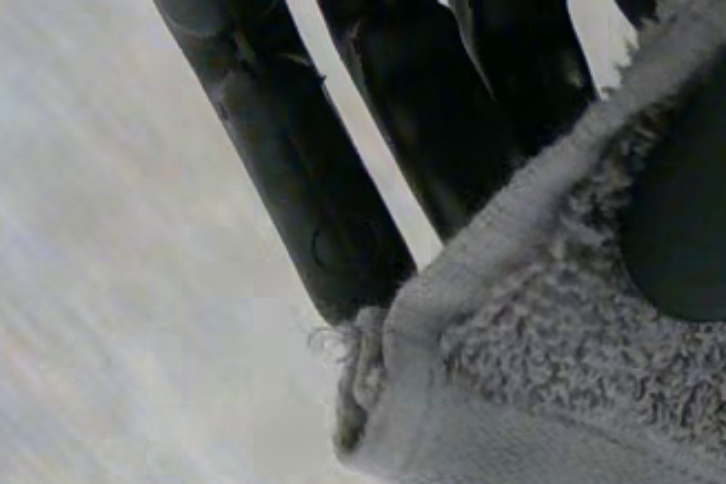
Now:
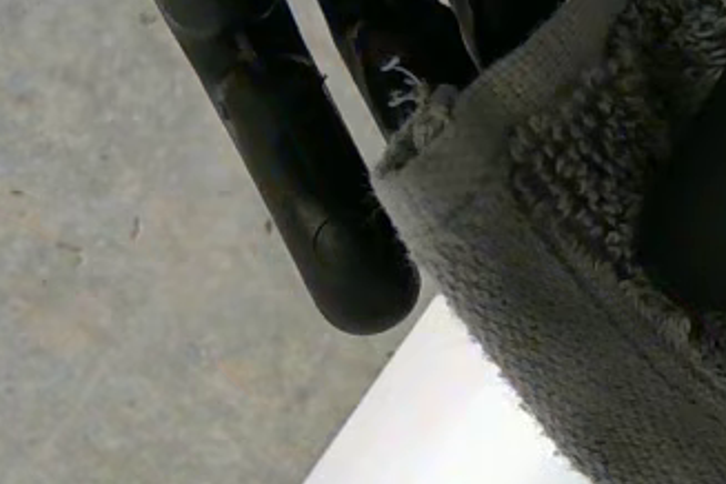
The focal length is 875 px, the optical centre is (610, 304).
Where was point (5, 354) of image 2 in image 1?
[268, 303]
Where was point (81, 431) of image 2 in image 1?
[294, 381]
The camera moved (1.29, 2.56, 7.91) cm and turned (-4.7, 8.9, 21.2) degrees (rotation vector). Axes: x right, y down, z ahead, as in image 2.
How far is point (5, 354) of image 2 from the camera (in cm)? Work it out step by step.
Match in image 1: (268, 303)
Lens distortion: too large to triangulate
Depth by eye ≈ 43.3 cm
